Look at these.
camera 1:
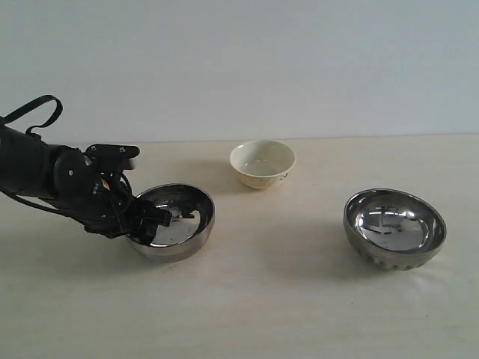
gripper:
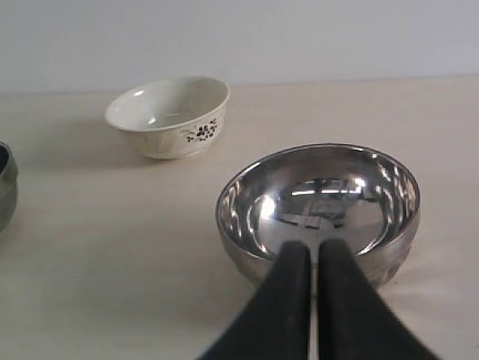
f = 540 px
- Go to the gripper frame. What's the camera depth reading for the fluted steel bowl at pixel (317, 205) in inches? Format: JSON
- {"answer_in": 15.9}
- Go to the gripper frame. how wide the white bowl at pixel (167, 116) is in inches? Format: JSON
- {"answer_in": 4.4}
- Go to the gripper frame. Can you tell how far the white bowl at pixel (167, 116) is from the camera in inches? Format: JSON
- {"answer_in": 24.1}
